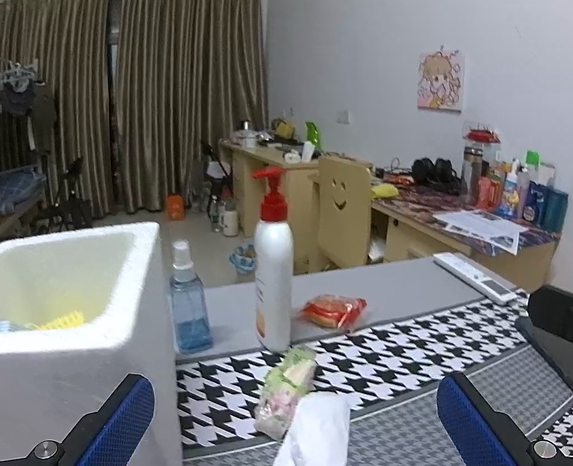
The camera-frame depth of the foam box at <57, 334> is 13.6 cm.
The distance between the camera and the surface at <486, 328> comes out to 41.7 cm.
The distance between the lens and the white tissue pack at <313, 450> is 22.9 cm.
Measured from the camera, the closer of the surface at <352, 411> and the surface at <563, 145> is the surface at <352, 411>.
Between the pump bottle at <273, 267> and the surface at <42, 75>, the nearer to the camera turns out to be the pump bottle at <273, 267>.
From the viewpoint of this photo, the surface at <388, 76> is 178.4 cm away.
